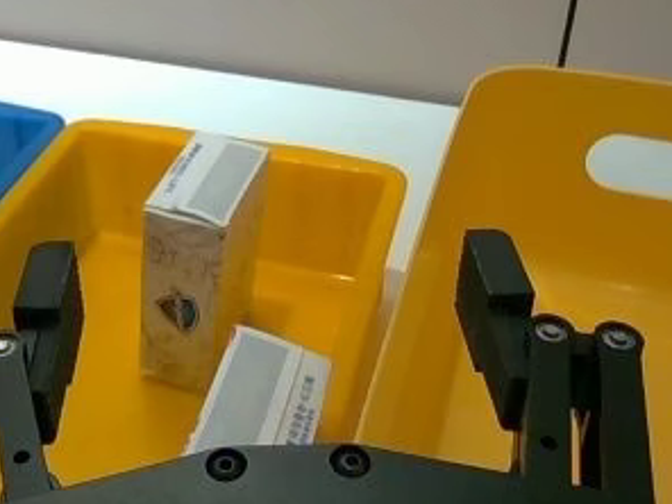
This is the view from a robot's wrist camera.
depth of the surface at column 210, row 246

The estimated depth of the surface at column 210, row 246 from the camera is 337 mm.

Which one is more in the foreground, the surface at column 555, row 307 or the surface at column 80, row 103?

Between the surface at column 555, row 307 and the surface at column 80, row 103, the lens is nearest to the surface at column 555, row 307.

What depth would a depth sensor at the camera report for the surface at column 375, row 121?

The scene depth at the surface at column 375, row 121 is 585 mm.

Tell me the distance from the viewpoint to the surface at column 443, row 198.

The distance from the camera to the surface at column 443, row 198 is 375 mm.

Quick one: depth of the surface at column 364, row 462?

Judging by eye, the surface at column 364, row 462 is 126 mm from the camera.

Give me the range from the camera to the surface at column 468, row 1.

The estimated depth of the surface at column 468, row 1 from the camera is 546 mm.

